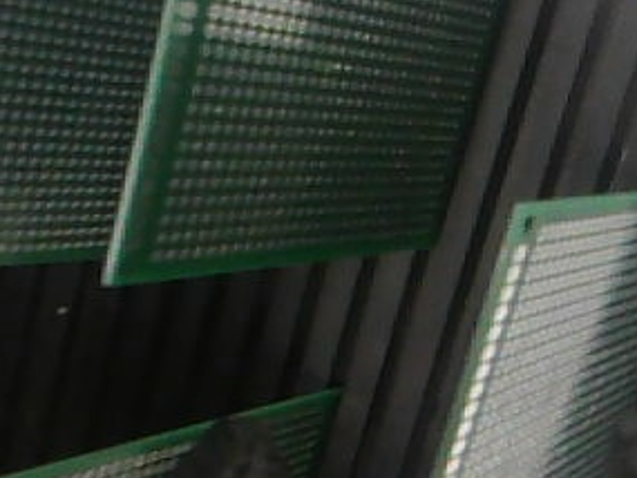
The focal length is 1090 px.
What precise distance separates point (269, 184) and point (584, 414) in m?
0.06

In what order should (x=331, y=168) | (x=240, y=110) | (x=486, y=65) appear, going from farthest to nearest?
(x=486, y=65), (x=331, y=168), (x=240, y=110)

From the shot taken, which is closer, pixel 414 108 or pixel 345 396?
pixel 414 108

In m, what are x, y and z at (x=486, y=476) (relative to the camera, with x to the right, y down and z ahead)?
(0.022, 0.032, 0.145)

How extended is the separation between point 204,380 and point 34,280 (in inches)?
1.68

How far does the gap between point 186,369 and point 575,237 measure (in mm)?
107

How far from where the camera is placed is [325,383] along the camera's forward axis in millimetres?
216

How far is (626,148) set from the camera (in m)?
0.19

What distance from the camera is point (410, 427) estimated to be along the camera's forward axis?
0.693 feet

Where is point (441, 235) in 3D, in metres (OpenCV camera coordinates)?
(0.023, -0.001, 0.205)

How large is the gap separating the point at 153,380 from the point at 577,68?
0.11m

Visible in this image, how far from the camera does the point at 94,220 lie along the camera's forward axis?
20.3cm

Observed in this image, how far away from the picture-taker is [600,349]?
16.6cm

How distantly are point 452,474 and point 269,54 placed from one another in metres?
0.06

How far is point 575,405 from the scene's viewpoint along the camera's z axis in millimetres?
166

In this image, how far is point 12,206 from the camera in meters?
0.19

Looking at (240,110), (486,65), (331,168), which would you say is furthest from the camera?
(486,65)

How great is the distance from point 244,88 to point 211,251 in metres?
0.02

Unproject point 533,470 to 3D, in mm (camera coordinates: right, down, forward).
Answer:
(32, 34, 161)

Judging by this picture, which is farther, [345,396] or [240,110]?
[345,396]

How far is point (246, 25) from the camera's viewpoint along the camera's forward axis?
5.89 inches

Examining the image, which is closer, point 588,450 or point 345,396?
point 588,450

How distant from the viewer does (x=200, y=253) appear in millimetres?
158
